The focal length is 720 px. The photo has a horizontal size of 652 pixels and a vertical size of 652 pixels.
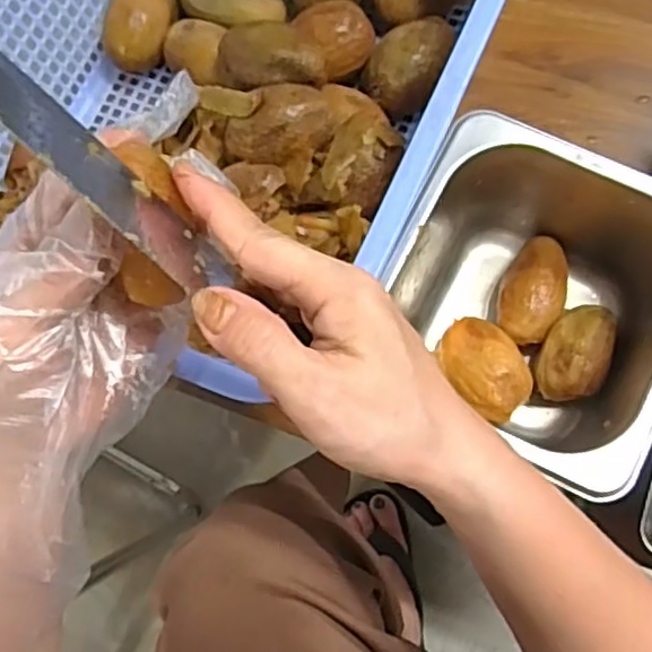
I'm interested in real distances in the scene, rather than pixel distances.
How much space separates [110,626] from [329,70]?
0.725 metres

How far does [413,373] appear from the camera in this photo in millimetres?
246

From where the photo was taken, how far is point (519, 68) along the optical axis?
1.676 feet

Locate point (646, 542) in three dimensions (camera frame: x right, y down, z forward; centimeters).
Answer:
(15.4, 10.4, 33.0)

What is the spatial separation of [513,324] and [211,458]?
0.614 meters

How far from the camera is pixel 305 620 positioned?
438mm

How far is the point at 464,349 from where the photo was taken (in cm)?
42.4

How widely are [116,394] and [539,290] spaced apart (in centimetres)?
24.9

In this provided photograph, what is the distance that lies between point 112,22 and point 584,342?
373mm

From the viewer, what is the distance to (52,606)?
31.9cm

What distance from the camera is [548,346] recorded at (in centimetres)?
42.1

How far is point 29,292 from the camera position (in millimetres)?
262

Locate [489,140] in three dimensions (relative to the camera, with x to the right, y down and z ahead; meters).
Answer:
(0.094, -0.103, 0.403)

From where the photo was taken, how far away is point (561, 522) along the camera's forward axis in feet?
0.847

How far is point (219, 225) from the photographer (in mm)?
263

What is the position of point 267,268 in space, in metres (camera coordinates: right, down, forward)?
(-0.019, -0.020, 0.259)

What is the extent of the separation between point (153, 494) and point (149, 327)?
67.6 cm
